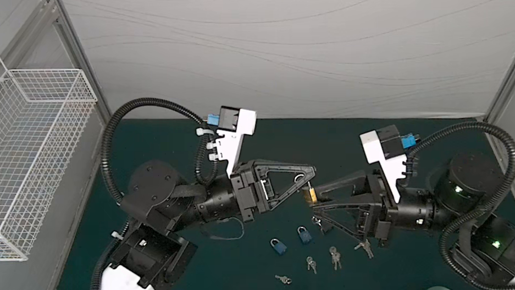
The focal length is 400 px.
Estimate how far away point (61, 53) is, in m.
1.022
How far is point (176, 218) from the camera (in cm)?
49.2
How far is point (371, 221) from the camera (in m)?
0.505
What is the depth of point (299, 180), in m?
0.536
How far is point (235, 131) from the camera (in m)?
0.514
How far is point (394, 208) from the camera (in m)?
0.496
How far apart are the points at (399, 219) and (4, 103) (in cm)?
74.7
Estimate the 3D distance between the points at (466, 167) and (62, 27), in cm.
97.6
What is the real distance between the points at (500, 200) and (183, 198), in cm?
35.9
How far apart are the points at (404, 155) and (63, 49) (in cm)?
93.0
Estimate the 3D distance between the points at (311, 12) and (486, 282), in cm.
74.4
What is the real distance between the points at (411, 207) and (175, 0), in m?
0.761
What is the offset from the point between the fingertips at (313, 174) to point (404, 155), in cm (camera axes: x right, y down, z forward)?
10.9, -2.6, -4.5
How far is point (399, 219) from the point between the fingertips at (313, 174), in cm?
12.5
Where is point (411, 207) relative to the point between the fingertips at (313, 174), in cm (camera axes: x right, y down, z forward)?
12.6, 4.2, -1.9
